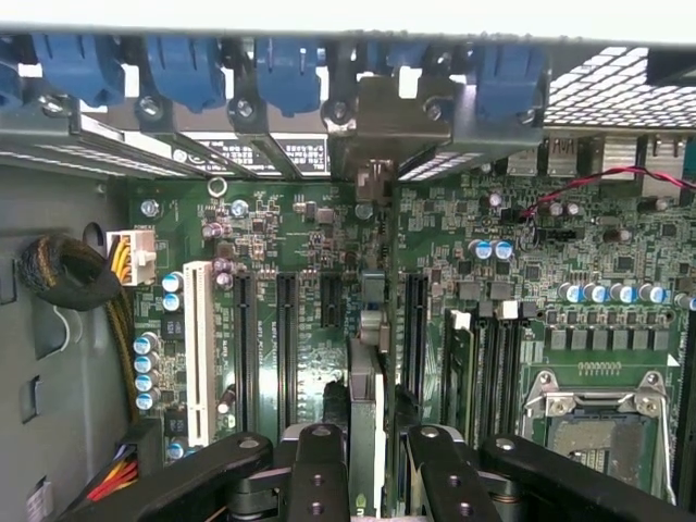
Q1. Identify the one closer to the camera: the blue clips at pixel (288, 64) or the green motherboard at pixel (305, 234).
A1. The blue clips.

Q2. how far apart the blue clips at pixel (288, 64) and the green motherboard at pixel (305, 234)
A2. 5.0 in.

Q3. In terms of depth, which comes first from the camera: point (439, 207) or point (147, 38)?
A3. Point (147, 38).

Q4. For this image, determine the depth of the square silver processor socket at pixel (593, 419).
A4. 8.5 in.

Q5. How far away does point (464, 48) sit from the point where this was shot?
A5. 3.3 in.

